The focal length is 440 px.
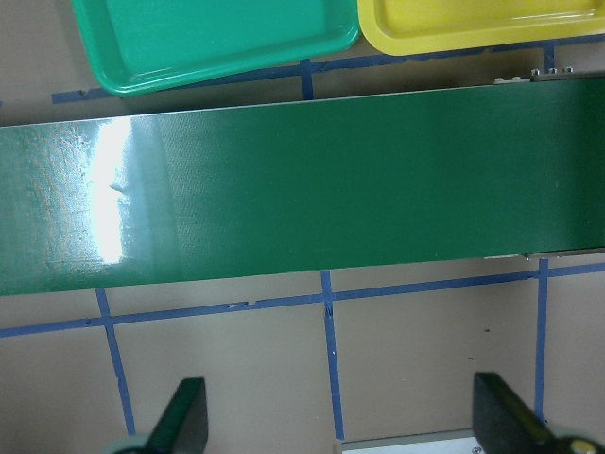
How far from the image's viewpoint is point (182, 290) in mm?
479

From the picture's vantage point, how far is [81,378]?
1.659 feet

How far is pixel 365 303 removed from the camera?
48.5cm

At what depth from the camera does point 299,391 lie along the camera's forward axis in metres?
0.512

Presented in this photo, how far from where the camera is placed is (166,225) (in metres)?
0.388

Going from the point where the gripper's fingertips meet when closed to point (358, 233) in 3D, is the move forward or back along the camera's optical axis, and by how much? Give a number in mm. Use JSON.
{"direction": "forward", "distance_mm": 230}

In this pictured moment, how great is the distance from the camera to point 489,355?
0.504 metres

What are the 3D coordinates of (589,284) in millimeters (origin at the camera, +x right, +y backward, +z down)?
(314, -483, 63)

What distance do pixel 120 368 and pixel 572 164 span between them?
0.507m

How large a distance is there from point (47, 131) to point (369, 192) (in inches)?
10.91

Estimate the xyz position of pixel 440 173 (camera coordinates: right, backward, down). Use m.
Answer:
(0.118, -0.380, -0.046)

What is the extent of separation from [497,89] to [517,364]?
320 mm

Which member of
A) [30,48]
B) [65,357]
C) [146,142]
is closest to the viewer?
[146,142]

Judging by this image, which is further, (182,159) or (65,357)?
(65,357)

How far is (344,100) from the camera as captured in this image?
1.200 feet

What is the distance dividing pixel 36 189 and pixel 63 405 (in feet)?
0.924

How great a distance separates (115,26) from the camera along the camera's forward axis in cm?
41.2

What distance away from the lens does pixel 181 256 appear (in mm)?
394

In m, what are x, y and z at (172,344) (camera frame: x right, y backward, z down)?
(-0.149, -0.496, 0.133)

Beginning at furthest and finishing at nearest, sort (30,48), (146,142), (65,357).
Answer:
(65,357) > (30,48) > (146,142)

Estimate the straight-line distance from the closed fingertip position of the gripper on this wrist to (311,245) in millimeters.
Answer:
236

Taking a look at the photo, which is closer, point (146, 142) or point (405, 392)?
point (146, 142)

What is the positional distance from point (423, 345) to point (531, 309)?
0.127 m

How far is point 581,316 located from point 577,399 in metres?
0.109

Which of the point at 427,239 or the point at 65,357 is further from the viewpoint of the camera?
the point at 65,357

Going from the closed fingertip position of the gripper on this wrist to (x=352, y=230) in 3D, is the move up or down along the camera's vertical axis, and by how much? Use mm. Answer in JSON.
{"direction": "up", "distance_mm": 55}

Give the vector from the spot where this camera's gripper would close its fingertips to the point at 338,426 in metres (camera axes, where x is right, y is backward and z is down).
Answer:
(0.029, -0.364, 0.180)
